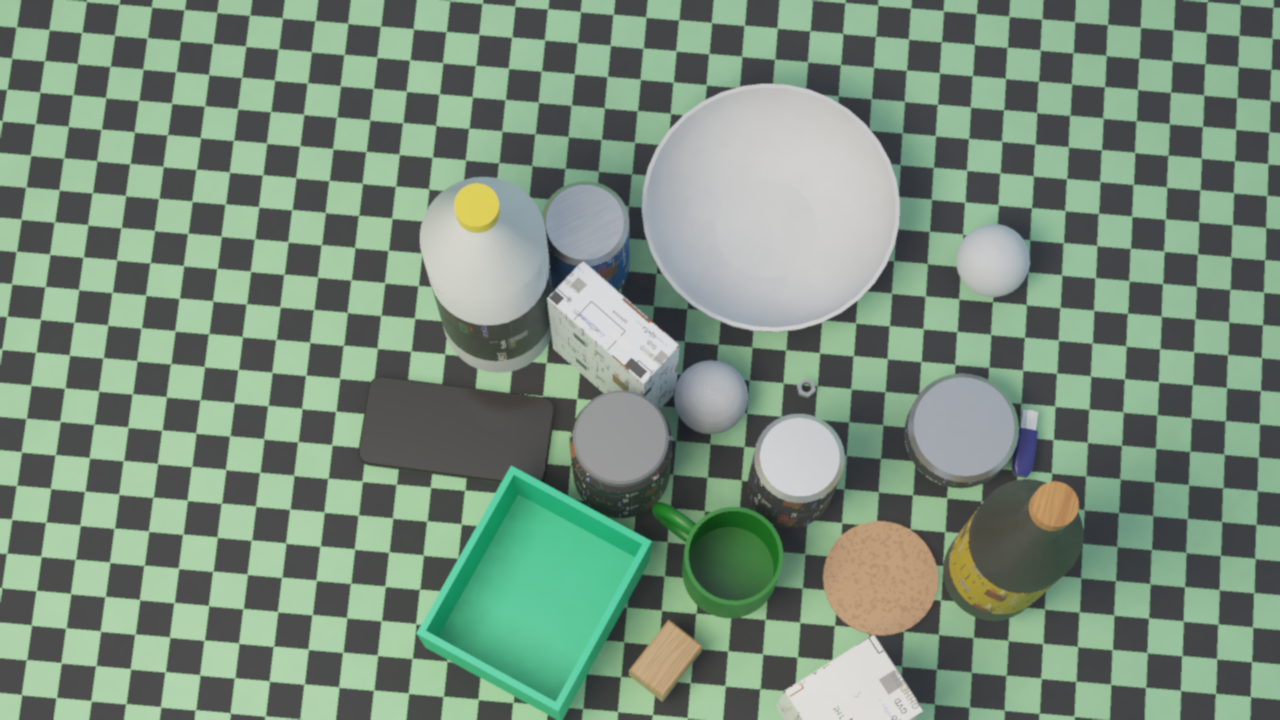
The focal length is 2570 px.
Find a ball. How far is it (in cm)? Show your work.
Position in the image: (993, 260)
Edge pixels: (960, 276), (1025, 244)
Apparent size = √((1025 - 960)² + (276 - 244)²) = 72 px
Actual size ≈ 5.6 cm
Depth = focal length · actual size / apparent size = 2570 · 5.6 / 72 = 199.9 cm
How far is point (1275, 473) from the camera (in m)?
1.994
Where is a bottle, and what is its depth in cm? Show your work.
Position in the image: (489, 272)
Edge pixels: (432, 289), (548, 260)
Apparent size = √((548 - 432)² + (289 - 260)²) = 120 px
Actual size ≈ 8.6 cm
Depth = focal length · actual size / apparent size = 2570 · 8.6 / 120 = 184.2 cm
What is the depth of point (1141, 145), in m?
2.054
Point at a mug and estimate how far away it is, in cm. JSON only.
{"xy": [726, 558], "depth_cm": 197.3}
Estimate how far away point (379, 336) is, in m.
2.016
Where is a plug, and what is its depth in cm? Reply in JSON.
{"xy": [1025, 445], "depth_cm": 198.6}
